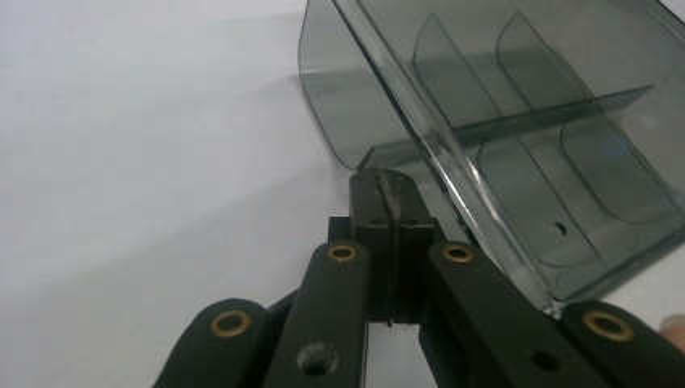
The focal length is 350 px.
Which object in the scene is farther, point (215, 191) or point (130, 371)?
point (215, 191)

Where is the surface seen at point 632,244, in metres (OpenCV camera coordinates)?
(0.140, 0.024, 0.168)

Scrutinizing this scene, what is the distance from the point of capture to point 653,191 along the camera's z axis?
191 millimetres

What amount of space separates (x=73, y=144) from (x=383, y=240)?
10.5 centimetres

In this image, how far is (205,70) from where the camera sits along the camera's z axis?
14.1cm

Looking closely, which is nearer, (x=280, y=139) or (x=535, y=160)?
(x=280, y=139)

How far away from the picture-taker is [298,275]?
114 millimetres

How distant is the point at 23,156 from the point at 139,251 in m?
0.047

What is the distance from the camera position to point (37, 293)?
0.301ft

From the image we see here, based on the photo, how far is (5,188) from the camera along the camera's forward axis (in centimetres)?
10.1

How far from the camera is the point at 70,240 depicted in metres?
0.100

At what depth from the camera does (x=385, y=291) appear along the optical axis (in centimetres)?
8.0

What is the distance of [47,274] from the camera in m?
0.094

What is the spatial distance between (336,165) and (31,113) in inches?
4.04

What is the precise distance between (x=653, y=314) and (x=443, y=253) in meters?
0.136

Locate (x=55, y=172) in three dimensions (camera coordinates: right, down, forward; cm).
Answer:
(-8.8, -0.7, 10.7)

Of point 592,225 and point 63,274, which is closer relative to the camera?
point 63,274
